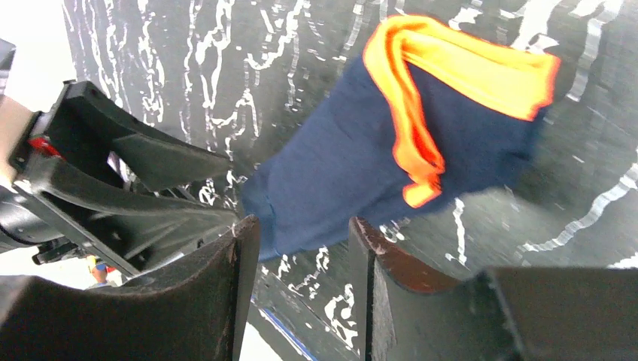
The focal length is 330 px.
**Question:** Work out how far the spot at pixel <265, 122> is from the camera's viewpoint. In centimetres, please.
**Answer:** Depth: 28.1 centimetres.

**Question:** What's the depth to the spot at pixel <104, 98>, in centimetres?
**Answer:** 22.8 centimetres.

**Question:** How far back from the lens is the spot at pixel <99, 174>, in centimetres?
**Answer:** It's 22.6 centimetres away.

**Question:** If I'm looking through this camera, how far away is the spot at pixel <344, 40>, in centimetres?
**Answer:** Estimated at 20.7 centimetres.

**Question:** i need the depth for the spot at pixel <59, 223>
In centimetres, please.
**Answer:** Its depth is about 18.5 centimetres.

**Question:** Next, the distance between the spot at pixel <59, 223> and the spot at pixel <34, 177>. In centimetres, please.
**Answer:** Roughly 3.4 centimetres.

